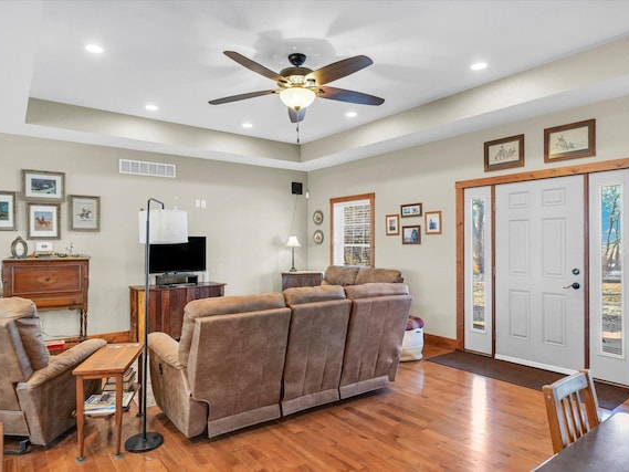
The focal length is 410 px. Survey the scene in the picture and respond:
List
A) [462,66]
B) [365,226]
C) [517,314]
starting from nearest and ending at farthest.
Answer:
[462,66] → [517,314] → [365,226]

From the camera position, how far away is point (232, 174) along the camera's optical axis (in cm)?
703

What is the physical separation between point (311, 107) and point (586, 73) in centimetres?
290

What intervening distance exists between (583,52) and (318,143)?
384 centimetres

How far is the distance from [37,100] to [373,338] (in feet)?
15.4

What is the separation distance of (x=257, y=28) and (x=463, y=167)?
129 inches

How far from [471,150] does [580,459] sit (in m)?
4.55

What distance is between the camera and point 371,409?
135 inches

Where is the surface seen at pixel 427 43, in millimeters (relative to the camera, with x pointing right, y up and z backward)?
(978, 1669, -3563)

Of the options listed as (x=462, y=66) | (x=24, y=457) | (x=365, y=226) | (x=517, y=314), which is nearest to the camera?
(x=24, y=457)

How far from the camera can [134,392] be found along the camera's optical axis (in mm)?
2920

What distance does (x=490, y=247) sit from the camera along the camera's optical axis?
201 inches

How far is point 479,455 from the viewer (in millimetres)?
2710

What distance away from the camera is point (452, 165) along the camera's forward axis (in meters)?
5.47

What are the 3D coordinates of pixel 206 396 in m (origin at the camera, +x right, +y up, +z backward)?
(-0.73, -1.07, -2.72)

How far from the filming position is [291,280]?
7.02 metres

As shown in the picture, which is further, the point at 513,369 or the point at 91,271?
the point at 91,271

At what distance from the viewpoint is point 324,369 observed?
3.29 metres

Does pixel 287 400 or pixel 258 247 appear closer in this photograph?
pixel 287 400

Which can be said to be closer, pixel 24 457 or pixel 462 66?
pixel 24 457

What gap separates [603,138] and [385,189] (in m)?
2.91

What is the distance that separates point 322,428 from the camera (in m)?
3.07

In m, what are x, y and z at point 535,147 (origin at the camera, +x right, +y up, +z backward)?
(2.48, 0.99, -4.64)
